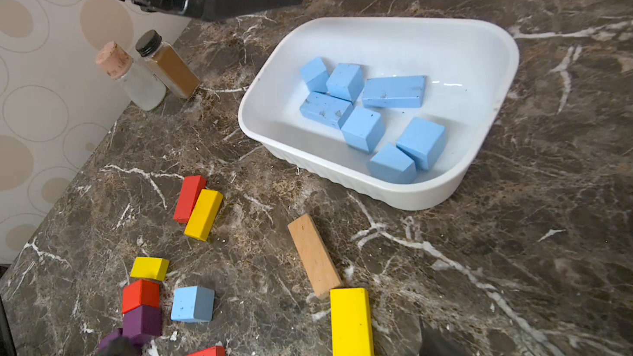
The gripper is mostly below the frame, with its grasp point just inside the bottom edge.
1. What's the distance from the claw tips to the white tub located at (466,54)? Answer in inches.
Approximately 11.6 in.
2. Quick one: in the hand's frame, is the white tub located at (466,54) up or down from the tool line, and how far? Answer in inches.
It's 2.7 in up in the gripper's frame.
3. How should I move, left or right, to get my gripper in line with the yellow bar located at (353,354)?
Right, as far as I can tell.
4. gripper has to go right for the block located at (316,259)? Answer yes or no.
yes
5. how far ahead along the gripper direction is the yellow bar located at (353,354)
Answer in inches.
The yellow bar located at (353,354): 3.3 in.
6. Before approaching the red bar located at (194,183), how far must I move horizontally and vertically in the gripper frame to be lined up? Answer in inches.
It's 4.4 in to the left and 3.5 in down.
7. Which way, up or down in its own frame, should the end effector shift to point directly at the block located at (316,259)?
In gripper coordinates, pointing straight at the block located at (316,259) requires the gripper to move down.
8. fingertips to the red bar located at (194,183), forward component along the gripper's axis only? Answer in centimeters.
That'd be 29.3 cm.
